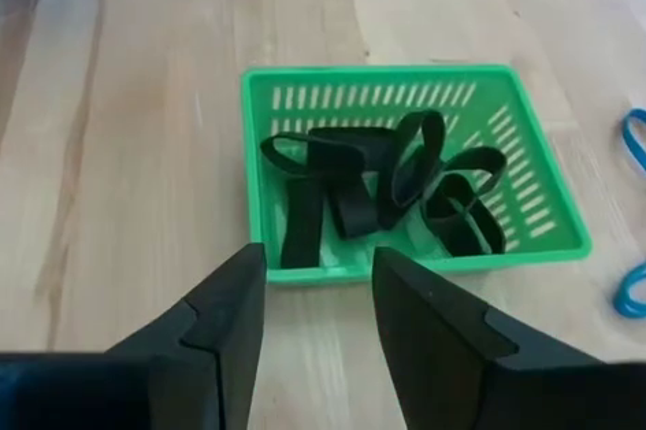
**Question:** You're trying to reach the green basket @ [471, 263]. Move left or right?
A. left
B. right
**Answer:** B. right

